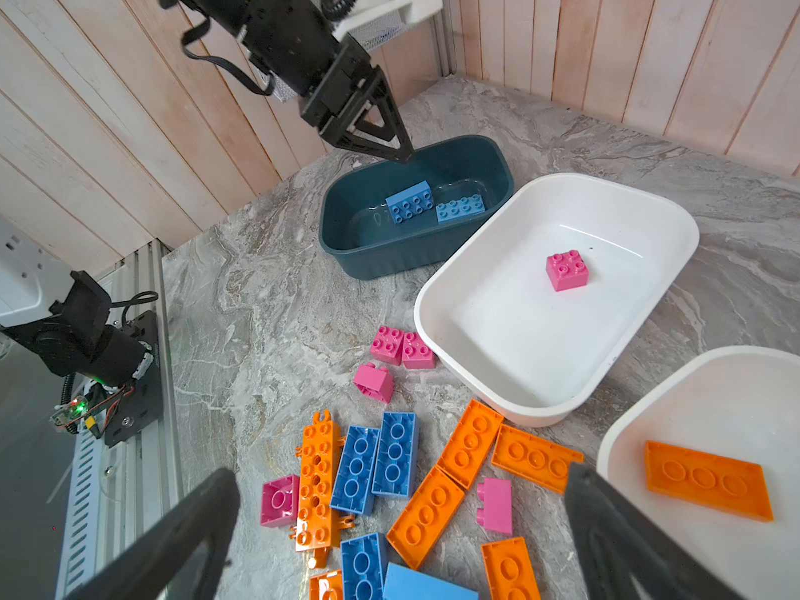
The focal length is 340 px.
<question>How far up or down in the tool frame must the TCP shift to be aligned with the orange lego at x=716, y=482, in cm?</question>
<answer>12.1 cm down</answer>
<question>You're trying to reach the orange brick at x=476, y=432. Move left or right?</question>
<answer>right</answer>
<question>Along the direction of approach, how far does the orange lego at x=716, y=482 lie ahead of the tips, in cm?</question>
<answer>8.5 cm</answer>
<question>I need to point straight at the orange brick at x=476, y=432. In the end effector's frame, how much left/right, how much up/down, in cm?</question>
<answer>7.1 cm right and 14.6 cm down</answer>
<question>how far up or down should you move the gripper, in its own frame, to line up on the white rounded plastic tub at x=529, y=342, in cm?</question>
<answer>10.4 cm down</answer>
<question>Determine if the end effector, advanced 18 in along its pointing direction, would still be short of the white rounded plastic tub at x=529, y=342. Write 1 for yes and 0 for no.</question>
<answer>0</answer>
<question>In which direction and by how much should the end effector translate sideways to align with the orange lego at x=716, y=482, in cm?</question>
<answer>21.8 cm right</answer>
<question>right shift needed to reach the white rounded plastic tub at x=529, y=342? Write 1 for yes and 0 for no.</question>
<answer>1</answer>
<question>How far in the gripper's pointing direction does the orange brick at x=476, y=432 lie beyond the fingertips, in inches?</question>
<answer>5.8 in</answer>
